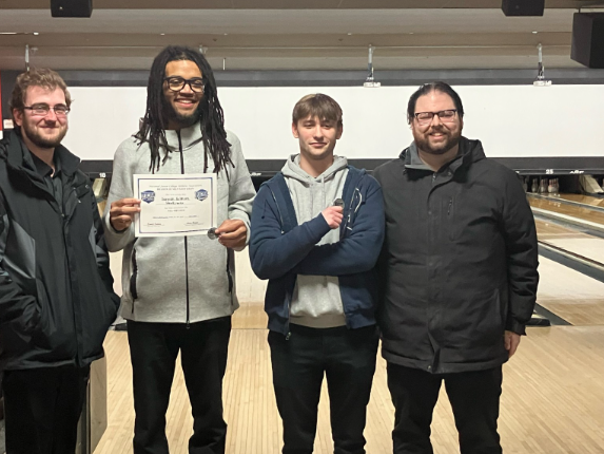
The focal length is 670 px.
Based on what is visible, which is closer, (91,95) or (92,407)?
(92,407)

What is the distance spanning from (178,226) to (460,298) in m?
0.68

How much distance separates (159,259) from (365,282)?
1.63 feet

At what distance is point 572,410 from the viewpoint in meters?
2.60

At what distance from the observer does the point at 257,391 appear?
9.29ft

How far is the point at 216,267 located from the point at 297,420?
0.42m

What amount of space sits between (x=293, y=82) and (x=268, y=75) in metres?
2.92

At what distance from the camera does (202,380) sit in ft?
5.60

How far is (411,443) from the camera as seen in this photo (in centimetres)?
168

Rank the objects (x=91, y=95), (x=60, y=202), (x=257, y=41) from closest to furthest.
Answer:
(x=60, y=202), (x=91, y=95), (x=257, y=41)

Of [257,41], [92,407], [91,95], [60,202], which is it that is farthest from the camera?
[257,41]

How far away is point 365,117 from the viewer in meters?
5.96

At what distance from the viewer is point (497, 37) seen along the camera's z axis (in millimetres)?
7081

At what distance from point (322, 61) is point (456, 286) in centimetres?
754

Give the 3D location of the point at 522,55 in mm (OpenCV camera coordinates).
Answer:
(2700, -2100, 8282)

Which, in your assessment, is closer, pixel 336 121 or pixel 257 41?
pixel 336 121

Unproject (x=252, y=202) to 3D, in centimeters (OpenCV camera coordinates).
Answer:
(-13, -6, 175)

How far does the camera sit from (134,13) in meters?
5.87

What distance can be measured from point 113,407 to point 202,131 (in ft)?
4.67

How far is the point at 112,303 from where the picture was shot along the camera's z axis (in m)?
1.60

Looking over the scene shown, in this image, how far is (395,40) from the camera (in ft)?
23.6

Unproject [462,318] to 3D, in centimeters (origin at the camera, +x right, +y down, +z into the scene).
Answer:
(38, 22, 160)
